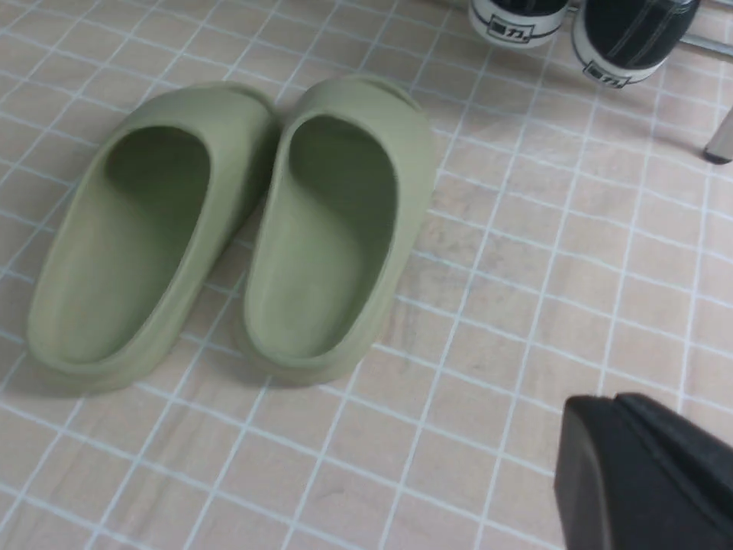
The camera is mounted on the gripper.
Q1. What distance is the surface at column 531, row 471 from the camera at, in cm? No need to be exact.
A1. Approximately 40 centimetres.

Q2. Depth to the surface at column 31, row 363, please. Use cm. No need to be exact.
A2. It's 42 centimetres away.

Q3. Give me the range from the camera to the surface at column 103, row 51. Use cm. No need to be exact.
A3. The depth is 58 centimetres.

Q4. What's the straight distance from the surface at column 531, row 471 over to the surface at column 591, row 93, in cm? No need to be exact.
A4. Around 33 centimetres.

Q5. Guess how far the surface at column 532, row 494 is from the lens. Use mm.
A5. 394 millimetres from the camera.

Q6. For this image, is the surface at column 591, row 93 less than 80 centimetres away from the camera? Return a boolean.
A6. True

